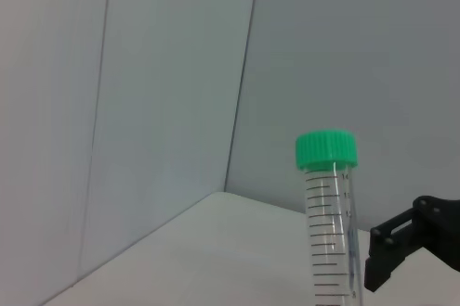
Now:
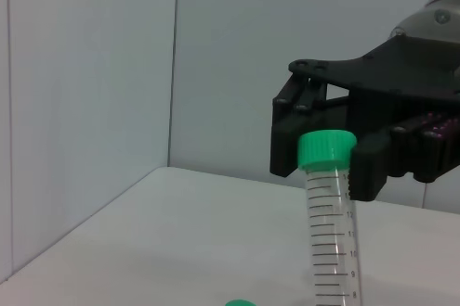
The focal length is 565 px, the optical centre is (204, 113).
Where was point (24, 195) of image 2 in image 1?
[94, 210]
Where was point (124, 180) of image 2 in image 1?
[182, 202]
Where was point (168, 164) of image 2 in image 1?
[225, 189]
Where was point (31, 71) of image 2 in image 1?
[114, 97]
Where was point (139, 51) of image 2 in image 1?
[209, 81]
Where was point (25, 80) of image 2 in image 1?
[108, 104]
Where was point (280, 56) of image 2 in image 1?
[344, 97]
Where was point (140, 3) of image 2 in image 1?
[215, 36]
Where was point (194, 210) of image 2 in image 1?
[247, 239]
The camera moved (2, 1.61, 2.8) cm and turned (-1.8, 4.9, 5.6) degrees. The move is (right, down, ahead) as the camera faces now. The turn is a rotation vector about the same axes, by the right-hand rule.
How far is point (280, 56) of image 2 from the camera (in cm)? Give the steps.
Same point in image 1: (344, 97)
Lens distortion: small
With the camera's turn undone = (344, 97) rotated by (1.8, -4.9, -5.6) degrees = (291, 69)
Shift in y = 69 - 56 = 13 px
Pixels from centre = 69 - 113 = -44 px
Depth = (focal length * move down - pixels from centre * move ahead) / shift = (565 * 1.61 - (-44) * 2.8) / 13 = (909.65 - (-123.2)) / 13 = 1032.85 / 13 = 79.4 cm
